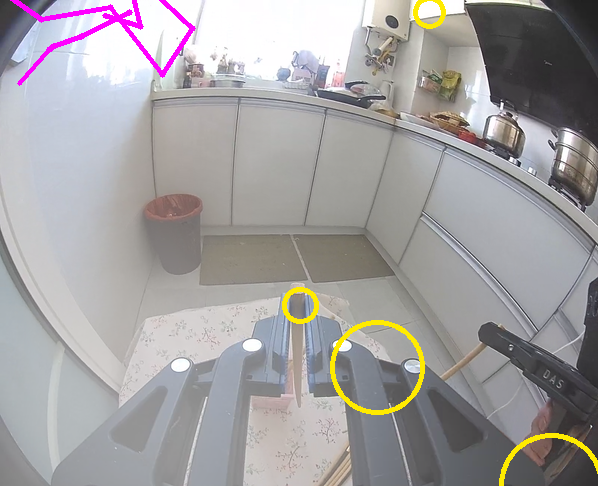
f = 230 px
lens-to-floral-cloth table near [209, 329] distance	0.476 m.
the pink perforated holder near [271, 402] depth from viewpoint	0.327 m.
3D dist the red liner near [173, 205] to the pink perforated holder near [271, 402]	0.937 m.
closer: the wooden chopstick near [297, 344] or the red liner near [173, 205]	The wooden chopstick.
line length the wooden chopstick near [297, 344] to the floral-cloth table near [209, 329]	0.419 m.
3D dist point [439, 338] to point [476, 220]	0.550 m.
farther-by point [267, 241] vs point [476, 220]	0.611 m.
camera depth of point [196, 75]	1.062 m.
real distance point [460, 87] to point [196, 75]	1.763 m.
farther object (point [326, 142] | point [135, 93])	Point [326, 142].
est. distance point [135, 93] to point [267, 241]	0.994 m.
